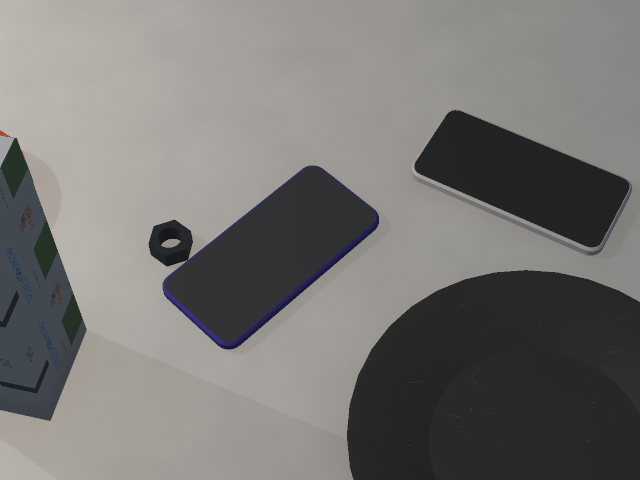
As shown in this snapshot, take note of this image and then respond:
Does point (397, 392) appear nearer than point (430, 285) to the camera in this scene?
Yes

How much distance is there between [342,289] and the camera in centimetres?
77.0

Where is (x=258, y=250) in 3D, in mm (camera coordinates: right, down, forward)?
(-41, 7, 778)

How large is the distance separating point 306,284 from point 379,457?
0.132 metres

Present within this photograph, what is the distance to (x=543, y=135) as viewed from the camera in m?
0.840

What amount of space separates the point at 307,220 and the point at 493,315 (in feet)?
0.465

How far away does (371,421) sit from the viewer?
700 mm

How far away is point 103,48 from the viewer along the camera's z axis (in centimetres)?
89.3

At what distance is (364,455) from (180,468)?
4.38 inches

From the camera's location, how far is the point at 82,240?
2.608 feet

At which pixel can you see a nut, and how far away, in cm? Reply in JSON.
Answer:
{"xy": [170, 233], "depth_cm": 78.9}

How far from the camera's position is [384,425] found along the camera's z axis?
701mm

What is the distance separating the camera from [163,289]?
0.764m

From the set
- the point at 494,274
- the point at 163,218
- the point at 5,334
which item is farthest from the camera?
the point at 163,218

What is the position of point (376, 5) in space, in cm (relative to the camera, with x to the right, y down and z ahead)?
(4.4, -18.3, 91.4)

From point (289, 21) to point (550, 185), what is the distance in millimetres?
246

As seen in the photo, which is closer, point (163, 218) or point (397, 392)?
point (397, 392)

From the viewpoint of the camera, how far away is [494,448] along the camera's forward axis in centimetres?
70.2
